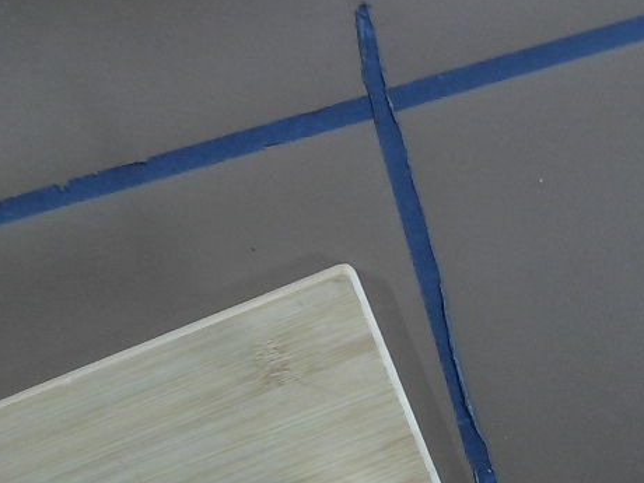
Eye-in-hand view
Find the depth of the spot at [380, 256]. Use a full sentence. The estimated depth of the spot at [380, 256] from the camera is 27.0 cm.
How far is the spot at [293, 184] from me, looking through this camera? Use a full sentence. The distance between the camera and the spot at [293, 184] comes out to 27.0 cm.
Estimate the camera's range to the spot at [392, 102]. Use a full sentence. Along the camera's viewing axis, the spot at [392, 102] is 26.8 cm out.
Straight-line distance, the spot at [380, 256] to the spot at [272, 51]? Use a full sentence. As the crow flies, the spot at [380, 256] to the spot at [272, 51] is 9.5 cm.
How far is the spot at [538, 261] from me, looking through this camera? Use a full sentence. The photo places the spot at [538, 261] at a depth of 27.0 cm.
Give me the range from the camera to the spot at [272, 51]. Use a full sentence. The camera sees the spot at [272, 51] at a depth of 26.9 cm.
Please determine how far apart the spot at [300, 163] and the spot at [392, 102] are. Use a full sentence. A straight line from the spot at [300, 163] to the spot at [392, 102] would be 4.5 cm long.
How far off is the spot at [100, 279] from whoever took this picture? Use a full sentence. Measured from the camera, the spot at [100, 279] is 27.2 cm away.
